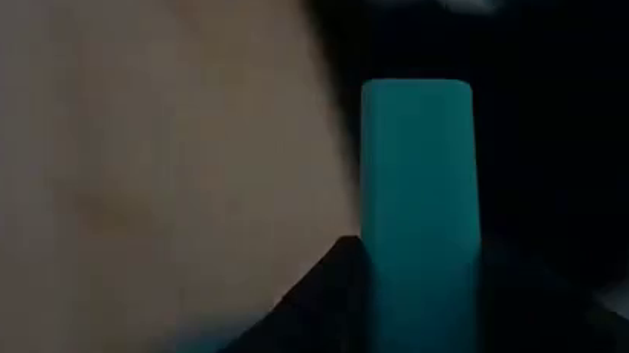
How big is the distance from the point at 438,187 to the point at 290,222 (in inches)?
7.29

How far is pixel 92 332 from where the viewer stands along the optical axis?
0.699 feet

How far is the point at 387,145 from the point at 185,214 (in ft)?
0.562

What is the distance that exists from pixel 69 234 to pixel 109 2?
0.128m

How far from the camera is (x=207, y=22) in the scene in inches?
11.85

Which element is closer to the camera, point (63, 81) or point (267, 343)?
point (267, 343)

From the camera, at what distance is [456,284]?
0.088m

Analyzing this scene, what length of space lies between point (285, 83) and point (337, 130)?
4.3cm

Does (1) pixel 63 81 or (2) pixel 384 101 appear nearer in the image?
(2) pixel 384 101

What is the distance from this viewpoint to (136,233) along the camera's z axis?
0.236 meters

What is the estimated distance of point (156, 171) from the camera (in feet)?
0.826

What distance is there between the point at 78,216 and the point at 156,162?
43mm

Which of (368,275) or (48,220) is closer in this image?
(368,275)

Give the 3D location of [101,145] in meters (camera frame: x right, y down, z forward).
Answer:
(-0.098, -0.014, 0.245)

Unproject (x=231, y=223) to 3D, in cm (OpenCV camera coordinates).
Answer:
(-4.1, 2.4, 25.9)

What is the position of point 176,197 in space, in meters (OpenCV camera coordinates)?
(-0.066, 0.010, 0.252)

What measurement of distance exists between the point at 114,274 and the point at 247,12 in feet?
0.583

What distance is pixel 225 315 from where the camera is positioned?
0.240 metres

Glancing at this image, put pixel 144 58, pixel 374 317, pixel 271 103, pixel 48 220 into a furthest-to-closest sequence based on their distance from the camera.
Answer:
1. pixel 271 103
2. pixel 144 58
3. pixel 48 220
4. pixel 374 317

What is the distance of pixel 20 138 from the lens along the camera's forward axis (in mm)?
230

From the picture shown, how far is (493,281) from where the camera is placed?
8.3 cm

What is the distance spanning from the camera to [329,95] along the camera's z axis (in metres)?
0.325

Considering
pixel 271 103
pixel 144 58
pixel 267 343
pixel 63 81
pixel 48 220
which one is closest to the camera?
pixel 267 343
